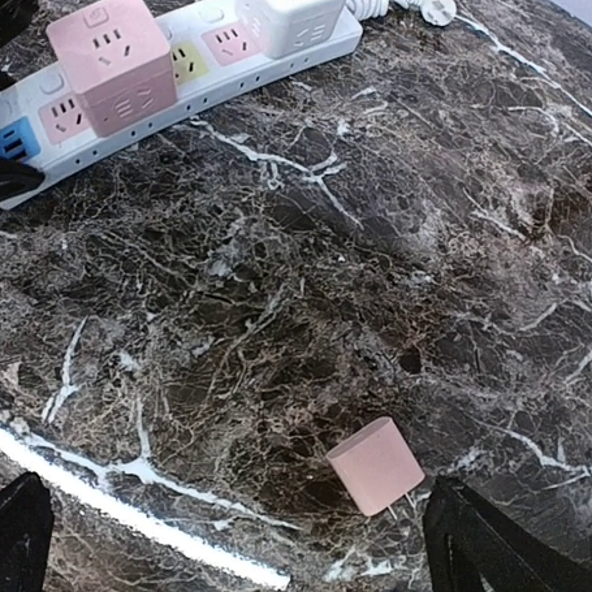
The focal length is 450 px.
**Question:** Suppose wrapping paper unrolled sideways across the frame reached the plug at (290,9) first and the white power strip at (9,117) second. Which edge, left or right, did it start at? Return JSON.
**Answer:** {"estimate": "right"}

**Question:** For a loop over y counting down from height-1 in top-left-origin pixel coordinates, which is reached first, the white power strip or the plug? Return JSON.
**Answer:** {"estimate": "the white power strip"}

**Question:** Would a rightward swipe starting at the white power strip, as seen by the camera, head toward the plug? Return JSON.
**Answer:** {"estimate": "yes"}

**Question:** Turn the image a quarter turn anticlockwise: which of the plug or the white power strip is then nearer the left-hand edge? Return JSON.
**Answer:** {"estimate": "the plug"}

